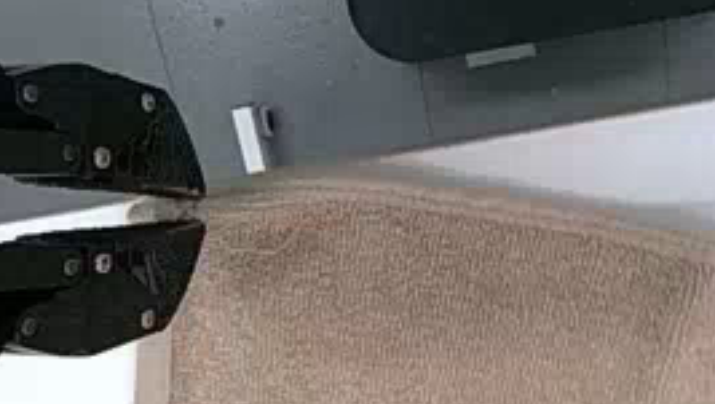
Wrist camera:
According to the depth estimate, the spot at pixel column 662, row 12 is 58.5 centimeters from the camera.
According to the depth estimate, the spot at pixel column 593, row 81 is 91.6 centimeters from the camera.
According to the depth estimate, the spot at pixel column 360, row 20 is 63.1 centimeters from the camera.
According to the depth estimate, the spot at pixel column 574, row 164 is 19.3 centimeters from the camera.
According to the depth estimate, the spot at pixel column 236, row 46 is 96.6 centimeters from the camera.
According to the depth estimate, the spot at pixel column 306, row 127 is 98.4 centimeters from the camera.
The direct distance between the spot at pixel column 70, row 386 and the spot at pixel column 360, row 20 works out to 49.0 centimeters.
